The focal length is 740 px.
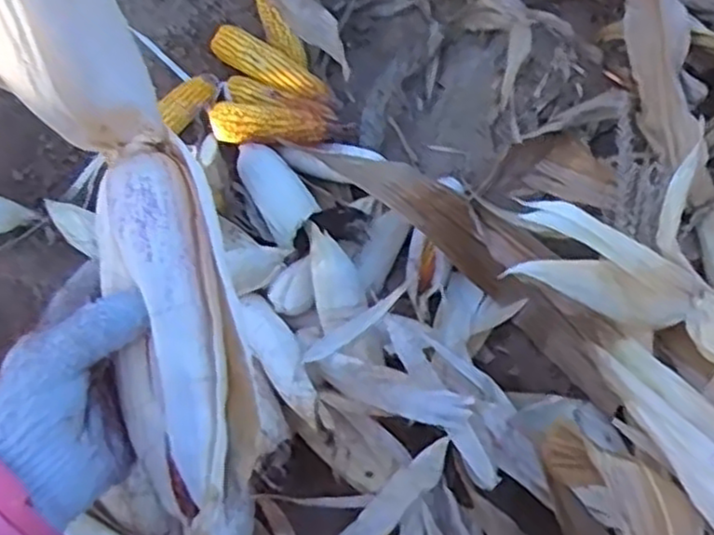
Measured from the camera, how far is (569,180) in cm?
86.3

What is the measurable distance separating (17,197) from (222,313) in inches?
25.20

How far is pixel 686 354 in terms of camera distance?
64.9 cm

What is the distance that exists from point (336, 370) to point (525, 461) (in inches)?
8.88

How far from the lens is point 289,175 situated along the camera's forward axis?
99.2cm

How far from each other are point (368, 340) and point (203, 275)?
1.463 feet

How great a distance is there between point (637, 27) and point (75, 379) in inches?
29.98

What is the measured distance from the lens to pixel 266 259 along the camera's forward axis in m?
0.840

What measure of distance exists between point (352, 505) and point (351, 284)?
232mm

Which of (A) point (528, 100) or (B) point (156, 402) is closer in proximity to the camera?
(B) point (156, 402)

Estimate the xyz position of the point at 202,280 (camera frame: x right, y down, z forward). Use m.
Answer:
(-0.083, 0.007, 0.401)

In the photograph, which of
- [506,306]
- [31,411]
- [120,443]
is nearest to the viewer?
[31,411]

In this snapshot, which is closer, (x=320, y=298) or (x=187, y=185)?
(x=187, y=185)

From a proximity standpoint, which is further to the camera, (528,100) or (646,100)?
(528,100)

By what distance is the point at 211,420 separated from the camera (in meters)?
0.384

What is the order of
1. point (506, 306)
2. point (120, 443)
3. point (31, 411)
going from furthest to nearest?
point (506, 306), point (120, 443), point (31, 411)

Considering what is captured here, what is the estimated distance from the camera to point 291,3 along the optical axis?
41.82 inches

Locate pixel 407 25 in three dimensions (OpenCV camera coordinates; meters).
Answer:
(0.080, -0.385, 1.172)

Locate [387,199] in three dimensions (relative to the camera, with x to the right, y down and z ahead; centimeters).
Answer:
(3.6, -8.0, 87.4)

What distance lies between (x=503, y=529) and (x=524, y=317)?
26.2 centimetres

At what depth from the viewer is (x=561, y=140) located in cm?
89.7

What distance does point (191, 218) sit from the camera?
412mm

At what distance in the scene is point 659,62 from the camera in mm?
826
